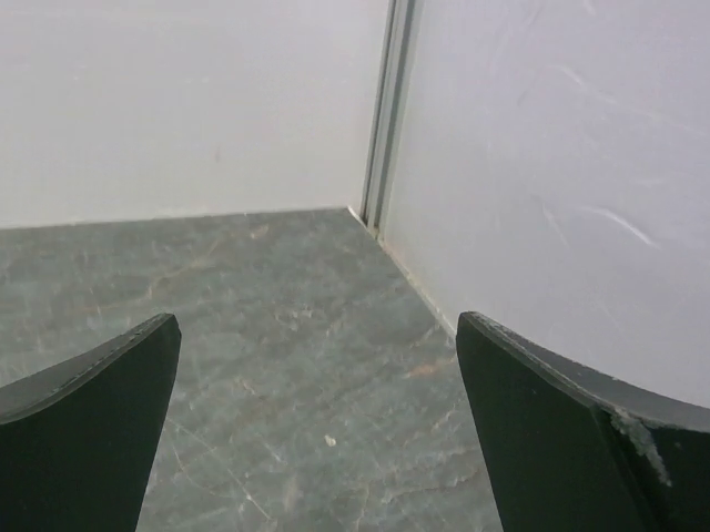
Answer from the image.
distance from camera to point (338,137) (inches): 25
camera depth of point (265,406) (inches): 15
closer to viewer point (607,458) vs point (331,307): point (607,458)
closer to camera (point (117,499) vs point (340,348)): point (117,499)
